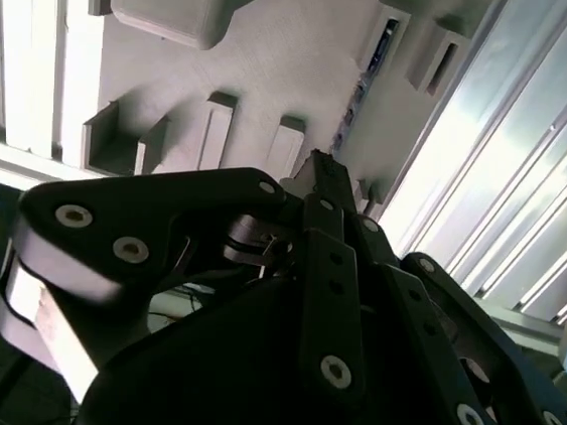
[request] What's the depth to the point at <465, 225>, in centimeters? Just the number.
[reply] 30.2
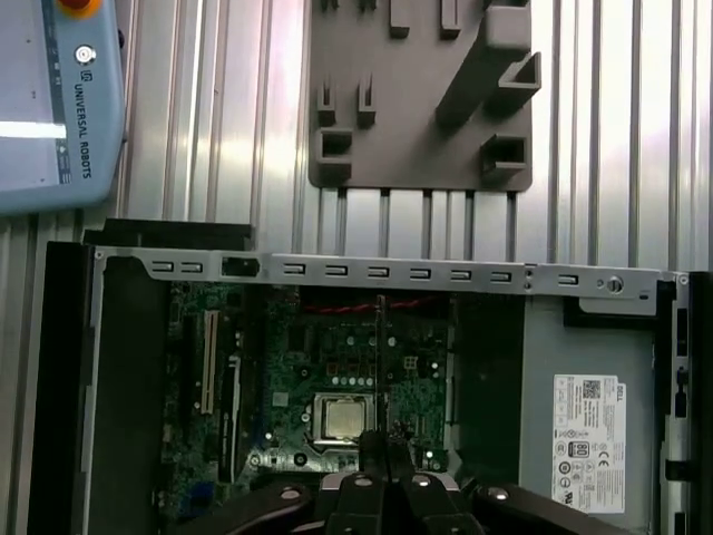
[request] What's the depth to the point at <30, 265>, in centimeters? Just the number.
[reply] 38.9
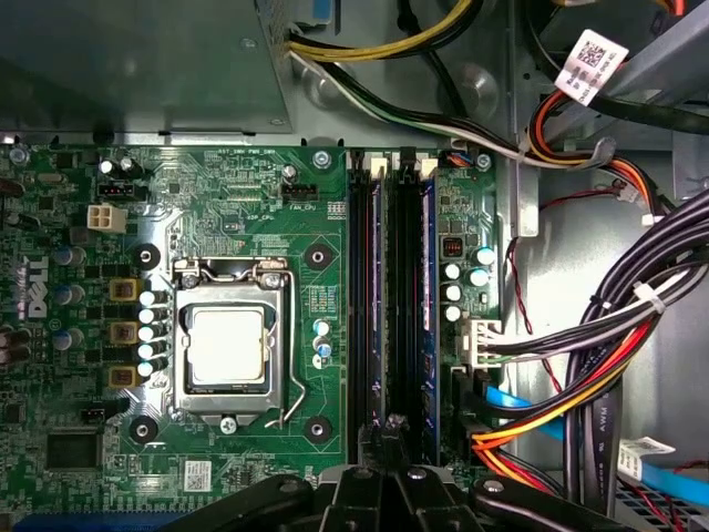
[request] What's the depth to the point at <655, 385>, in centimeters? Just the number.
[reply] 21.6
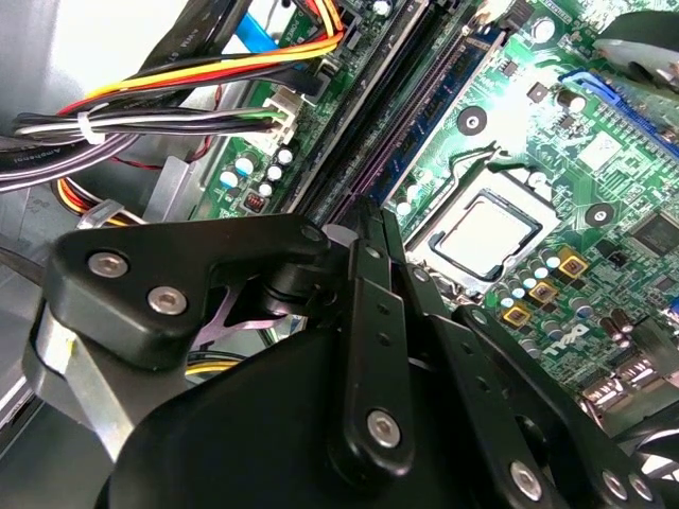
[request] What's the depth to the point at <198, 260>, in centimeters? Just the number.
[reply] 8.5
